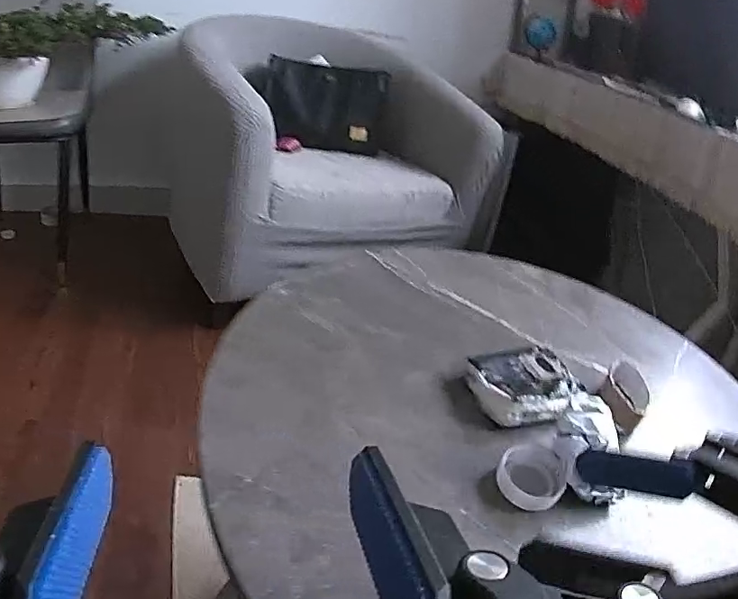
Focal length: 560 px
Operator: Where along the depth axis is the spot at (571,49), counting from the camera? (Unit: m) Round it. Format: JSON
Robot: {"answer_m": 1.72}
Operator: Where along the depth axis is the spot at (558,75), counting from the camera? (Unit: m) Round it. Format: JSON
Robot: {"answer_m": 1.43}
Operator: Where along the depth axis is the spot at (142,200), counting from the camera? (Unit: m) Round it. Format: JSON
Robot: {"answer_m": 1.65}
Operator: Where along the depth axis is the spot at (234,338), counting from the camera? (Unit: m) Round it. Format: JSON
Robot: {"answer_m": 0.34}
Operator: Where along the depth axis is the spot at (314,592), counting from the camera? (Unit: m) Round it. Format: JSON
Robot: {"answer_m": 0.20}
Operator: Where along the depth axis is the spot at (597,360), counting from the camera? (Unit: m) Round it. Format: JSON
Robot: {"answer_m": 0.42}
